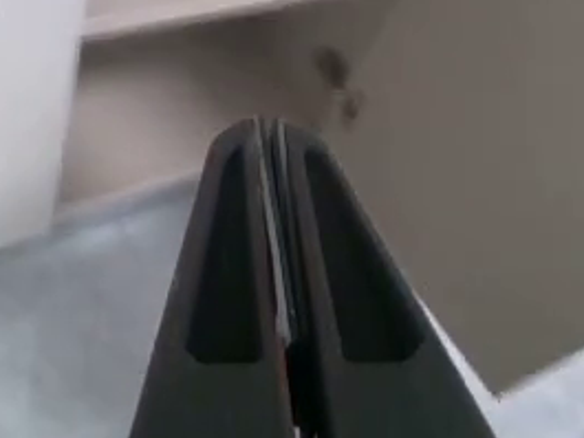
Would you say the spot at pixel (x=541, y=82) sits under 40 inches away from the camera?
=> yes
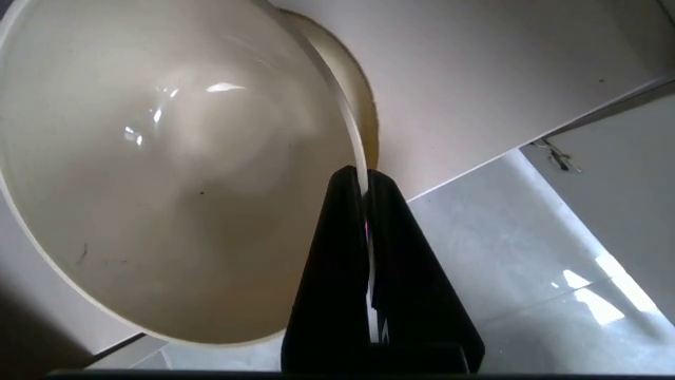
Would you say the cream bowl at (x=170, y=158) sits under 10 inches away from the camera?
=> yes
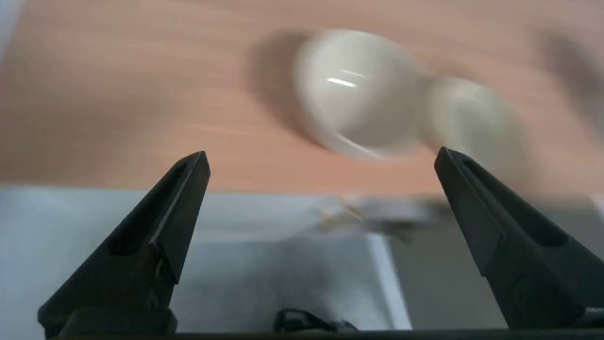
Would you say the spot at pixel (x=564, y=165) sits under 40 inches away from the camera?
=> yes
